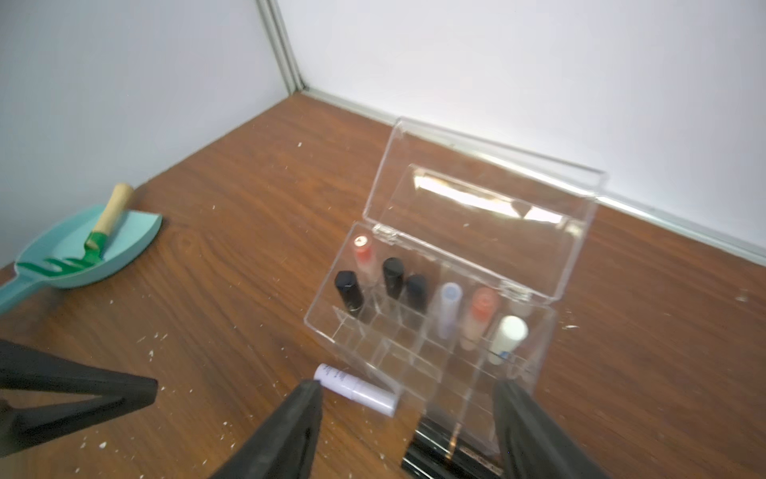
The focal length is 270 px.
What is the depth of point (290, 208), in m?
0.430
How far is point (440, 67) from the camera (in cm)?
43.8
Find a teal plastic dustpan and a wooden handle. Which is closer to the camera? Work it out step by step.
Teal plastic dustpan: pixel (118, 250), depth: about 38.3 cm
Wooden handle: pixel (123, 190), depth: about 43.3 cm
Comparison: 38.3 < 43.3
Closer to the camera: teal plastic dustpan
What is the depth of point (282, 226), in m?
0.407
